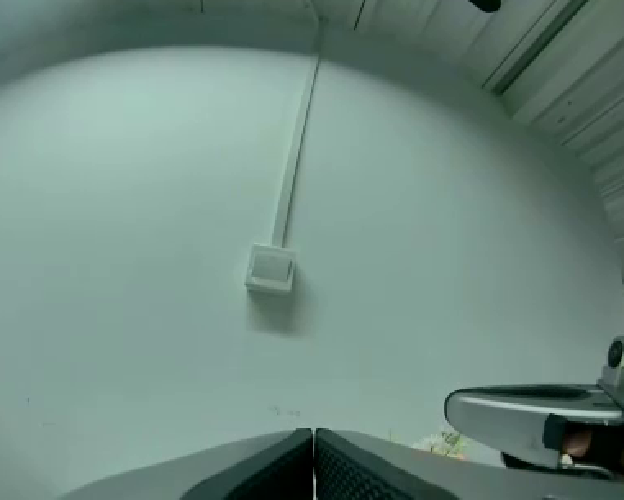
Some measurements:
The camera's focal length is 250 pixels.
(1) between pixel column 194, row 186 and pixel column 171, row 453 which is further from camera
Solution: pixel column 194, row 186
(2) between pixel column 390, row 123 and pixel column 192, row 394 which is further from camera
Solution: pixel column 390, row 123
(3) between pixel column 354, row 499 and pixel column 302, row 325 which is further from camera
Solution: pixel column 302, row 325
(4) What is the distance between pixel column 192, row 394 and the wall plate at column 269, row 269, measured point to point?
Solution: roughly 27.4 cm
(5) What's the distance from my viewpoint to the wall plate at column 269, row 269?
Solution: roughly 45.0 cm
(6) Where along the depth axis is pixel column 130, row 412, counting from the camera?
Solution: roughly 33.3 cm
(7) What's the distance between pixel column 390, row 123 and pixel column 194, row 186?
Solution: roughly 59.5 cm
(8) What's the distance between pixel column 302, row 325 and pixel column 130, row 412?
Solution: roughly 37.8 cm
